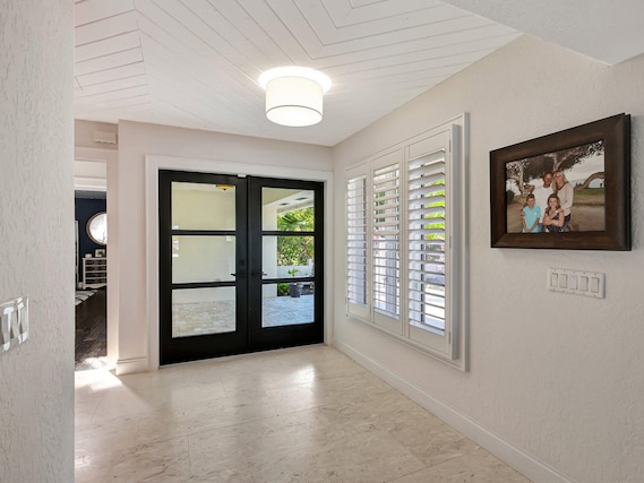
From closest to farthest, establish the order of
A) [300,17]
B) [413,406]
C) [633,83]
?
[633,83], [300,17], [413,406]

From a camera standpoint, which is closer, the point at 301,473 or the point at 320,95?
the point at 301,473

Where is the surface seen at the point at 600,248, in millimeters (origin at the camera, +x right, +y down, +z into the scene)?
(1233, 30, 1578)

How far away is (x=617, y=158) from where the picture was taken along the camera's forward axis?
1.52 metres

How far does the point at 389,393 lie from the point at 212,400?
1.43m

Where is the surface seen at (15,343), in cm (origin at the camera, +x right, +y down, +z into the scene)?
(-70, 23, 87)

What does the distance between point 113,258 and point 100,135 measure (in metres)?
1.18

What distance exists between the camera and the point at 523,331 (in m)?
1.99

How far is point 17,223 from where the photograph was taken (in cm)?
87

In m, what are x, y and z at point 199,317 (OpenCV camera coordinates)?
(-1.28, 0.80, 3.91)

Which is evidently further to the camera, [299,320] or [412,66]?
[299,320]

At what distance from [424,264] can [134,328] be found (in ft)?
9.09

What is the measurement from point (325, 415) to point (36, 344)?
6.80ft

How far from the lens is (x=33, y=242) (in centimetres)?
97

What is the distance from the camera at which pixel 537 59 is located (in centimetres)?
191

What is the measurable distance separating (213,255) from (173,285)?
49cm

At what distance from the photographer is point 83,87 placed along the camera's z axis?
2.76m

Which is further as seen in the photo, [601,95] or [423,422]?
[423,422]

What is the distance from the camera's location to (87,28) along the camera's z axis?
1.99m

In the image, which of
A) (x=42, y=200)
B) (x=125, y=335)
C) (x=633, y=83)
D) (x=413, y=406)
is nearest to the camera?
(x=42, y=200)

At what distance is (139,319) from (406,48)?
326 cm

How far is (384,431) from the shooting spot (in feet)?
7.97

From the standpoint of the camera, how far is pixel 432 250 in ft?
8.53
